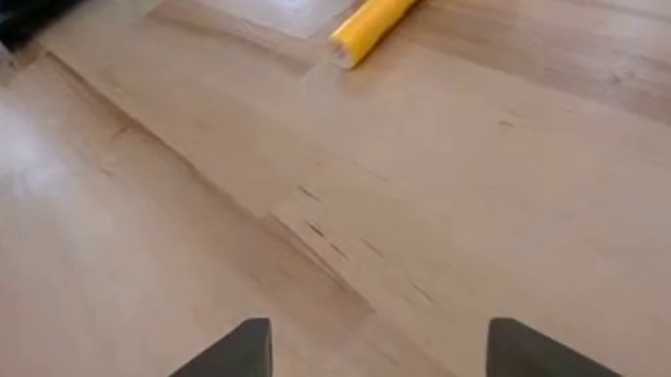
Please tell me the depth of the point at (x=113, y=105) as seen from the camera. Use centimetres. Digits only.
37.5

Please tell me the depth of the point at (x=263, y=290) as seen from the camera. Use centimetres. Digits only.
22.2

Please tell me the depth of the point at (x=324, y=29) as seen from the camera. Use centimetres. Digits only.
34.2

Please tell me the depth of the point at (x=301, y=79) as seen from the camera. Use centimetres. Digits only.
31.5

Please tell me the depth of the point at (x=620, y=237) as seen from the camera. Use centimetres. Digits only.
18.4

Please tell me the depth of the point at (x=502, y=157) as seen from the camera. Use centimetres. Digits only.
22.6

